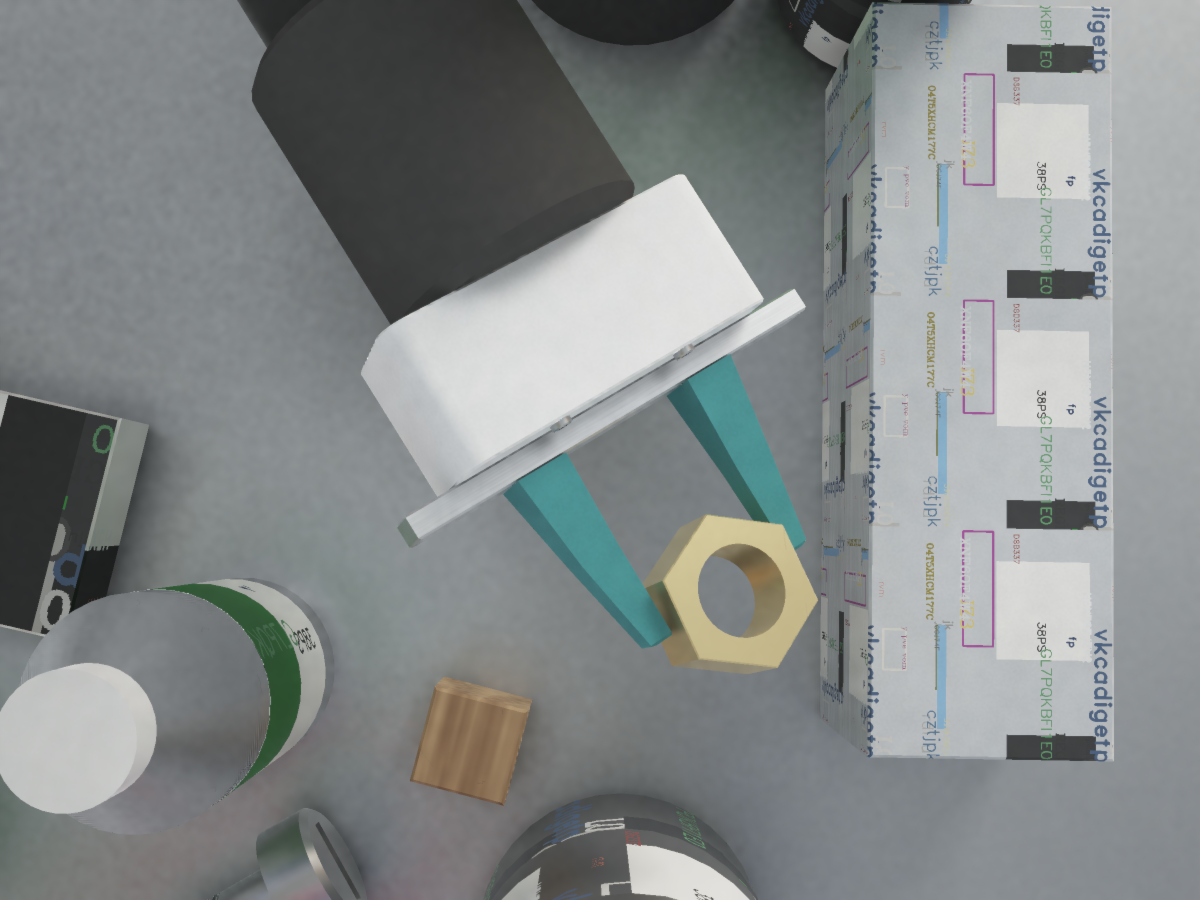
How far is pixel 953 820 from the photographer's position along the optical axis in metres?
0.430

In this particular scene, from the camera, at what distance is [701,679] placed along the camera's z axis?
1.419 ft

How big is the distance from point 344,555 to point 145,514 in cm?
6.5

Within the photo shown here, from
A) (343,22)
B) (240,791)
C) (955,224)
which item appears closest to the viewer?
(343,22)

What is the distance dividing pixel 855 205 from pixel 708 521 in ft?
0.427

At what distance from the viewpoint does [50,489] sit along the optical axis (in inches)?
16.04

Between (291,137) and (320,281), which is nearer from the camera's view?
(291,137)

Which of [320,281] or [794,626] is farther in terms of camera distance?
[320,281]

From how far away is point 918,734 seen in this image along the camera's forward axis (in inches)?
14.04

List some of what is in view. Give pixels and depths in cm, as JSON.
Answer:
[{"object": "cube", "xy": [471, 740], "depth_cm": 40.2}, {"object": "nut", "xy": [768, 581], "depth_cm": 31.1}]

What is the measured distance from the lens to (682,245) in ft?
1.004

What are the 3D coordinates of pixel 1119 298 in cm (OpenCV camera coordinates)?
(16.7, -4.9, 44.0)

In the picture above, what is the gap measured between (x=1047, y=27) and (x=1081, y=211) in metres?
0.051

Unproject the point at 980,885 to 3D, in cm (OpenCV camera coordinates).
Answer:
(11.9, 13.7, 42.9)

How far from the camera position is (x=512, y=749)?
402 millimetres

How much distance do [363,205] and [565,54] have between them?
176mm

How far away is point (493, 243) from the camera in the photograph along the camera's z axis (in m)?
0.281

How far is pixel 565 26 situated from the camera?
444 millimetres
